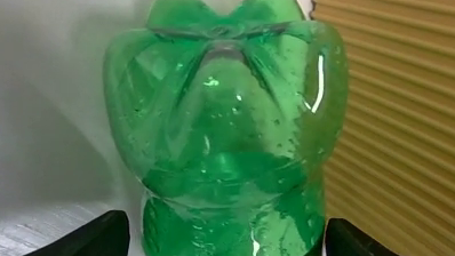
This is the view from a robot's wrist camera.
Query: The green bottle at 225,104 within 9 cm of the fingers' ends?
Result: yes
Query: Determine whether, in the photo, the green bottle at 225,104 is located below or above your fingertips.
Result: above
